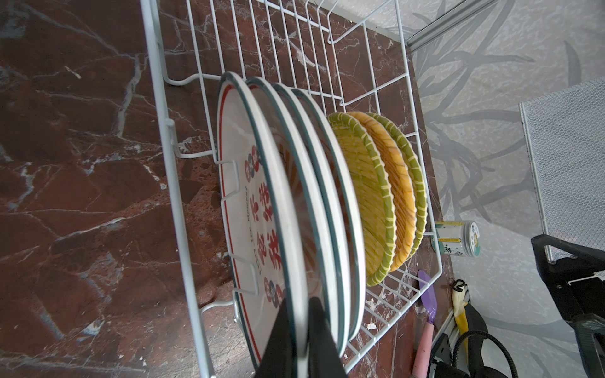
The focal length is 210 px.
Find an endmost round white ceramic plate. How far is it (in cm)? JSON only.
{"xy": [305, 191], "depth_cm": 8.9}
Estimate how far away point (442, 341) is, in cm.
52.5
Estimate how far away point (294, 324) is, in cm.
7.1
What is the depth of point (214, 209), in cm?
24.1
